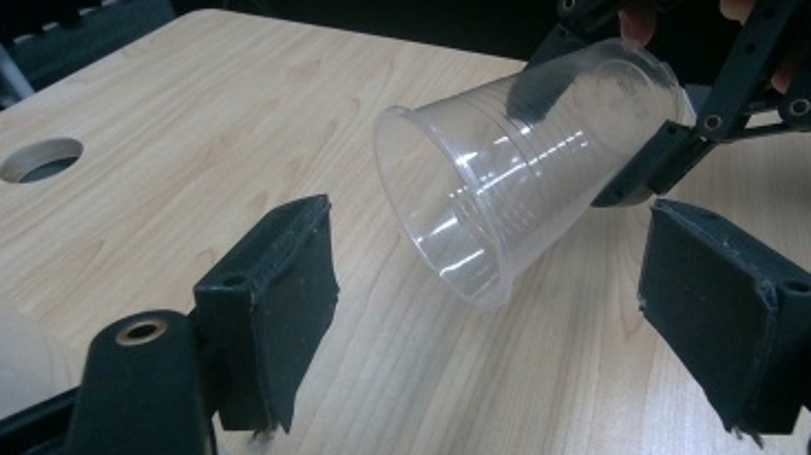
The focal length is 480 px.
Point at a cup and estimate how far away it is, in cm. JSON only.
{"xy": [500, 157], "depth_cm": 13.0}
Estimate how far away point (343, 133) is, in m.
0.343
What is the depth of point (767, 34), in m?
0.139
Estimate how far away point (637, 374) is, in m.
0.212
